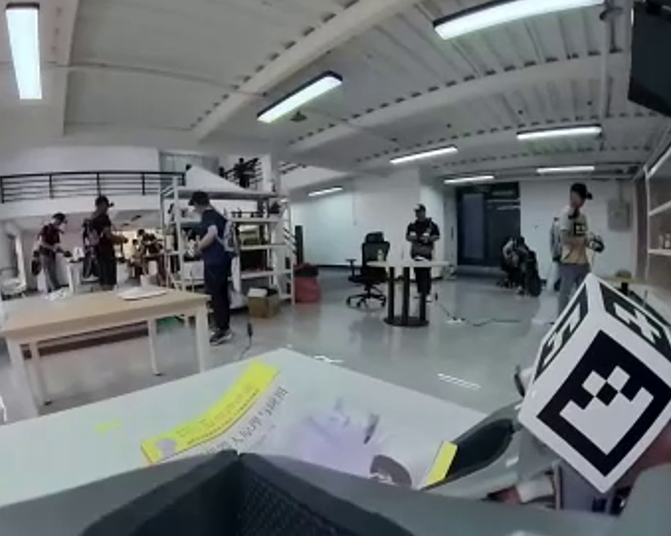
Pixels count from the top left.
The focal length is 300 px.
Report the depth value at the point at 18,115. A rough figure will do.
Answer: about 7ft
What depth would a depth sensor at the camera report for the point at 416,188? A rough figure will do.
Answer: about 20ft
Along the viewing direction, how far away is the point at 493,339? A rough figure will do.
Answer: about 11ft
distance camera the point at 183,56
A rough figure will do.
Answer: about 8ft
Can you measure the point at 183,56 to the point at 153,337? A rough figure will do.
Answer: about 9ft
